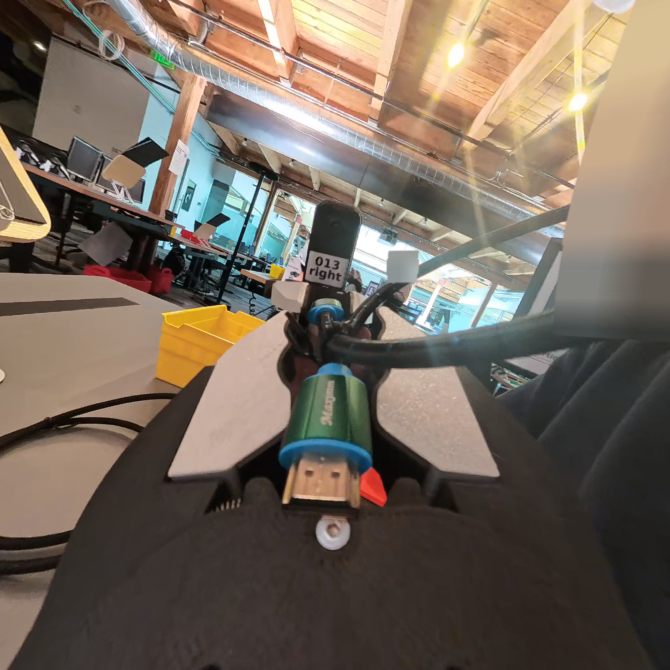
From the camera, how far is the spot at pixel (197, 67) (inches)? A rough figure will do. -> 136
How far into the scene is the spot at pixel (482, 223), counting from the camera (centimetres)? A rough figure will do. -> 415
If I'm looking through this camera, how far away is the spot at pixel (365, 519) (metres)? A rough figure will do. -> 0.05
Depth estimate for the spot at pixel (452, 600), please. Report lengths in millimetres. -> 41
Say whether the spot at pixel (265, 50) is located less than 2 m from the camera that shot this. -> no
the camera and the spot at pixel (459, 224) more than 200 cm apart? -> yes
